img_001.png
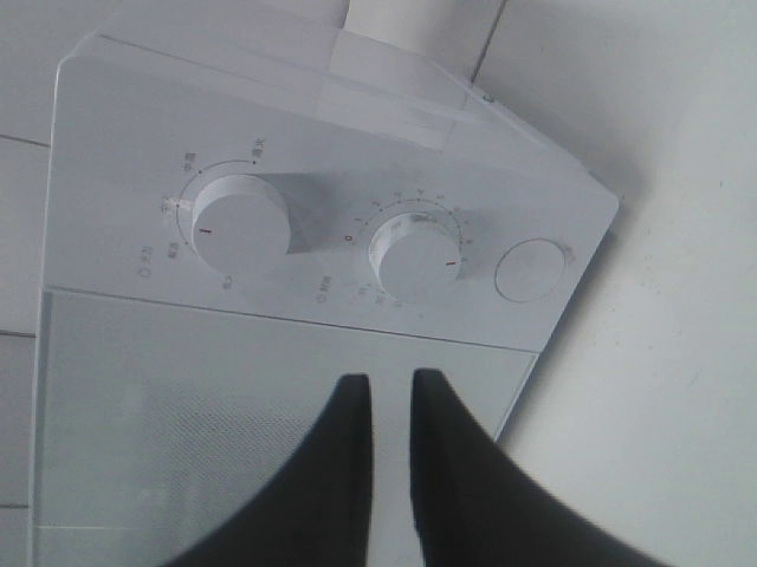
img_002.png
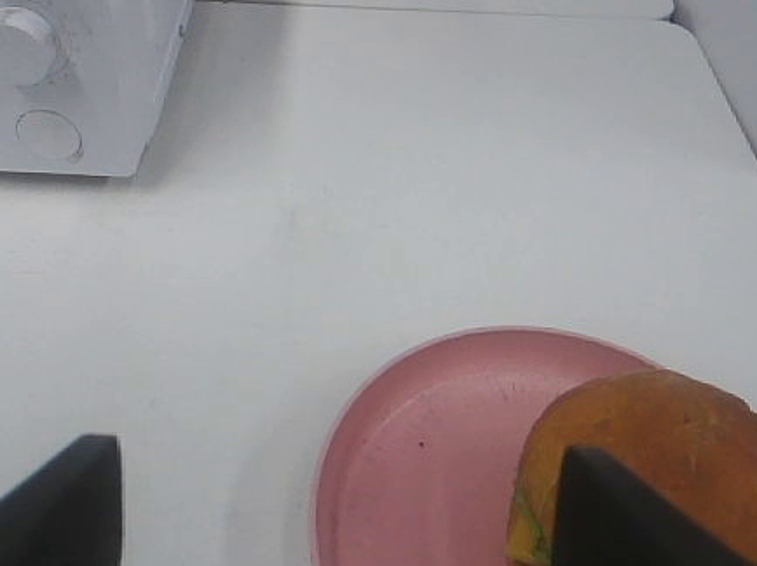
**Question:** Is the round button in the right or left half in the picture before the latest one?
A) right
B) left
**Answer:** A)

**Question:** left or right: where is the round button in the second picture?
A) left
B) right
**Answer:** A)

